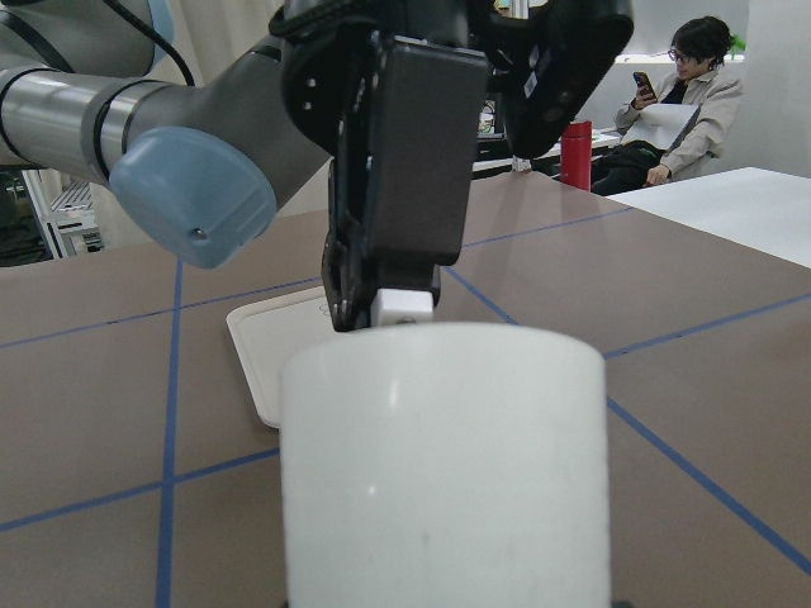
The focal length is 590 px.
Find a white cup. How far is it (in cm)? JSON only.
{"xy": [446, 469], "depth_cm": 12.7}
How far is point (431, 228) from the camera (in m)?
0.184
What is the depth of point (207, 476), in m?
0.512
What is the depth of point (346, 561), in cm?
13.1
